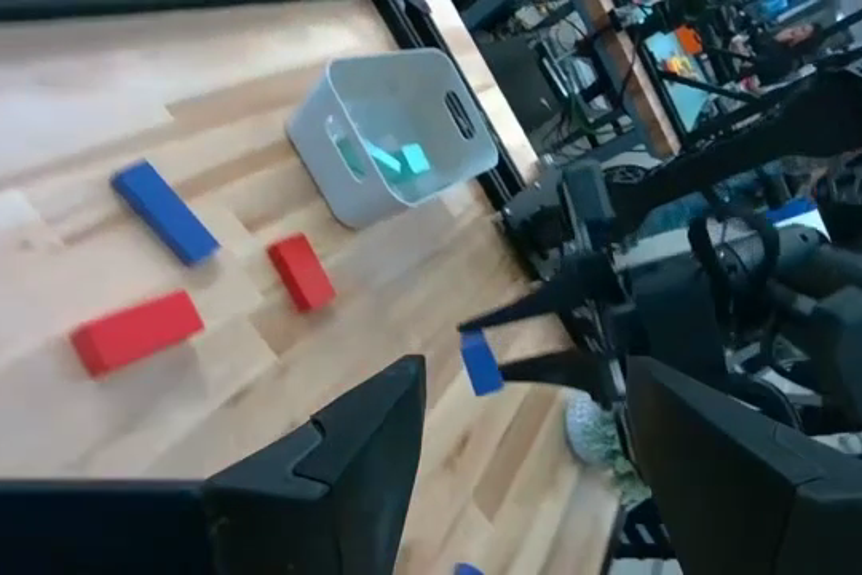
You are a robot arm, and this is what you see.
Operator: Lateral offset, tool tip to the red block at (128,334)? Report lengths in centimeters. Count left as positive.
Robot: 23
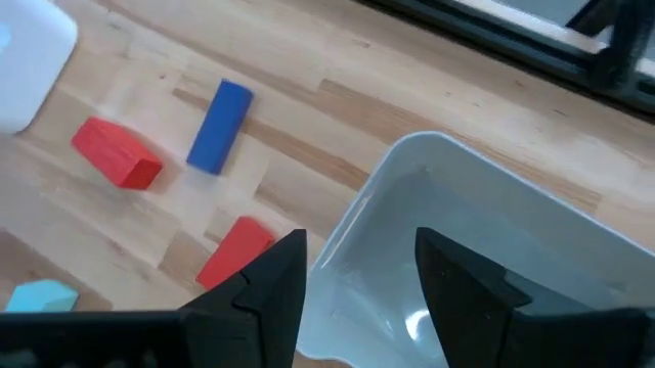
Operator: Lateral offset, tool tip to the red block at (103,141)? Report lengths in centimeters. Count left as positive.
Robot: 19
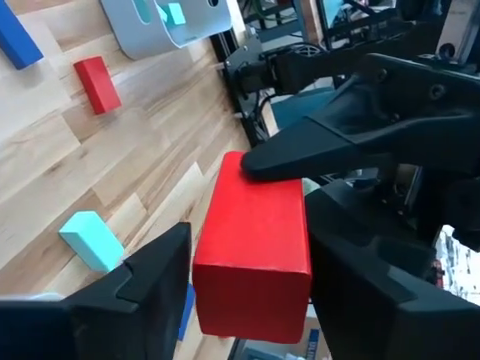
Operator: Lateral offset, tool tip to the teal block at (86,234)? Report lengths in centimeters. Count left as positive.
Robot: 15
